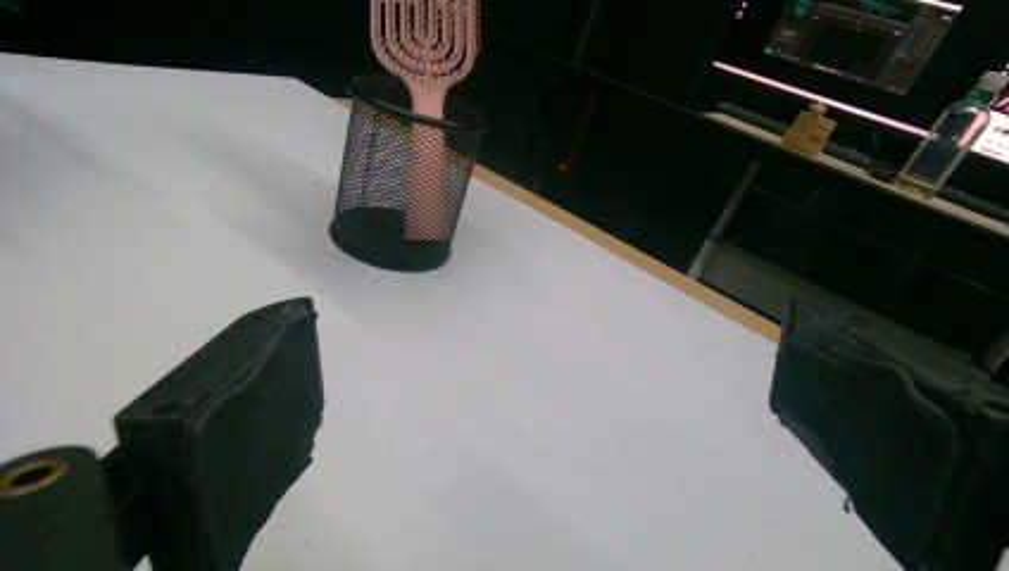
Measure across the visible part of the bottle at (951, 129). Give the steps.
Actual size ~ 8.1 cm
Endpoints: (937, 118), (971, 144)
Size in the image = sqrt((971 - 937)**2 + (144 - 118)**2) = 43 px
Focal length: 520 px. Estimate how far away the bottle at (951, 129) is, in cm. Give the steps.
Depth = focal length * actual size / size in the image = 520 * 8.1 / 43 = 98.0 cm
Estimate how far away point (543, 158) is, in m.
1.82
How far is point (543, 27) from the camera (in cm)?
171.2
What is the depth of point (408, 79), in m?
0.33
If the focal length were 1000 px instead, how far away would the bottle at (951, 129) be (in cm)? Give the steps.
Depth = focal length * actual size / size in the image = 1000 * 8.1 / 43 = 188.4 cm
